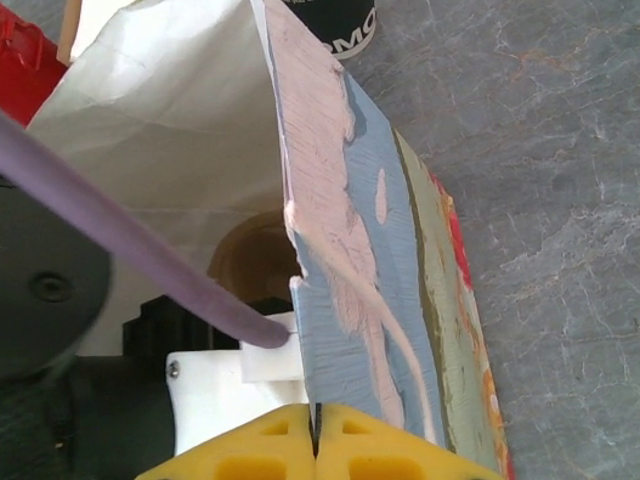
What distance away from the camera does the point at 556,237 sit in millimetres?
328

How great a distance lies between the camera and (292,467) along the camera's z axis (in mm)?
67

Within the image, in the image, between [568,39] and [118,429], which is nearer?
[118,429]

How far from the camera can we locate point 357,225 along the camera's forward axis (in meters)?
0.122

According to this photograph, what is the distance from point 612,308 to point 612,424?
73 mm

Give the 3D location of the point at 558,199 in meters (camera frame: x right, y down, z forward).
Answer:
(0.167, -0.028, 0.333)

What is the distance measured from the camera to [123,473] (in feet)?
0.473

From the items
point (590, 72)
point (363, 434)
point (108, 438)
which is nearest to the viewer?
point (363, 434)

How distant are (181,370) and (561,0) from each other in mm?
384

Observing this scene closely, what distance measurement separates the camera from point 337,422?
0.265 feet

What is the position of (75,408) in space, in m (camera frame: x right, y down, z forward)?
(-0.072, 0.050, 0.138)

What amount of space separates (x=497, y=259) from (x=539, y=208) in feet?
0.154

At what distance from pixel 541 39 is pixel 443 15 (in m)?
0.079

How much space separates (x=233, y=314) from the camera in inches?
3.85

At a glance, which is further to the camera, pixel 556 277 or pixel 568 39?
pixel 568 39

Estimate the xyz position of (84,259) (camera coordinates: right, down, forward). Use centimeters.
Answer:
(-4.5, 0.4, 9.1)

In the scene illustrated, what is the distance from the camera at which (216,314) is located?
0.310ft

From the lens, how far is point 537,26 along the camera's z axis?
365 mm

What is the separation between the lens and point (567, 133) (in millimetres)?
341

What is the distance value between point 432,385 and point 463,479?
9.4 cm

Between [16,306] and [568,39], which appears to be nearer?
[16,306]

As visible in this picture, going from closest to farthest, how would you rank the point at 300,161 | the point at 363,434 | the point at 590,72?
the point at 363,434 → the point at 300,161 → the point at 590,72

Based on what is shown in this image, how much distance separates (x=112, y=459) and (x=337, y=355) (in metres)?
0.090
